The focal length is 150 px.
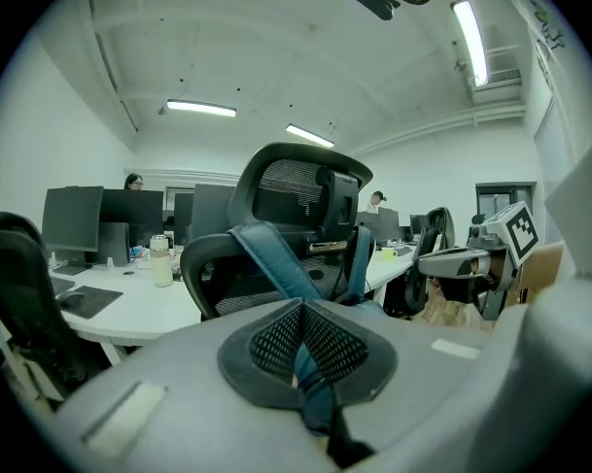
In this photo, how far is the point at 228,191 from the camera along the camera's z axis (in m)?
0.632

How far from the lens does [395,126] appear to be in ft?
7.229

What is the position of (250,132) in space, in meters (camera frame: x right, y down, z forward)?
(-1.078, -2.400, 2.877)

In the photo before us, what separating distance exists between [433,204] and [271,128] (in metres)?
3.612

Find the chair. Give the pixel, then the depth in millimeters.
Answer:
[299,193], 266 millimeters

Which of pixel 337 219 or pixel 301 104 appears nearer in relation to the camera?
pixel 337 219

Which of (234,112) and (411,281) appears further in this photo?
(234,112)

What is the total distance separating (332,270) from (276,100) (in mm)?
3121

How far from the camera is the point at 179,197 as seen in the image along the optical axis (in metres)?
0.823

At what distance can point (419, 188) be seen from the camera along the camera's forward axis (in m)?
2.086

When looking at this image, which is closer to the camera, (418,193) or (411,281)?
(411,281)

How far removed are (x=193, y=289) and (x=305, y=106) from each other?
3.247 m

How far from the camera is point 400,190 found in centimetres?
238.9

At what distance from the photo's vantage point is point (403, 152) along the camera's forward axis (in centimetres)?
218.8

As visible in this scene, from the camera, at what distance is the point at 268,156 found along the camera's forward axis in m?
0.218

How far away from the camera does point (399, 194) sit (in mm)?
2431

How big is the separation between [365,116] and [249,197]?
3402 mm

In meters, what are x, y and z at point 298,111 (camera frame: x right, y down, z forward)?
(0.039, -2.472, 2.336)
